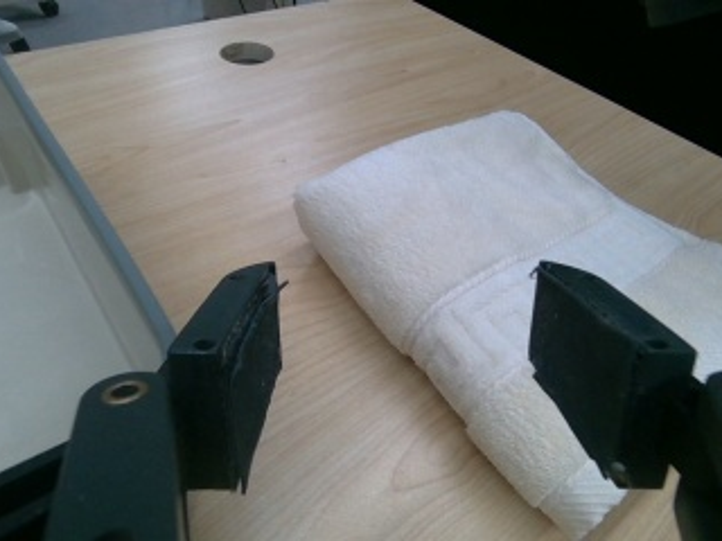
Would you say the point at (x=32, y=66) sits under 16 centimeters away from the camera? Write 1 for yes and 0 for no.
0
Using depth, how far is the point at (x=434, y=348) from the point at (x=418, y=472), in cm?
My estimate is 5.1 centimeters.
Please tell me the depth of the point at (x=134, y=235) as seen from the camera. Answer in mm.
It's about 279 millimeters away.
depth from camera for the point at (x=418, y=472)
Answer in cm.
20.2 centimeters or so.
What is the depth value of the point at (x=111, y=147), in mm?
The depth is 335 millimeters.
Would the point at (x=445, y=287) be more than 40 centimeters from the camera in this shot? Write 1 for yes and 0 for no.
0
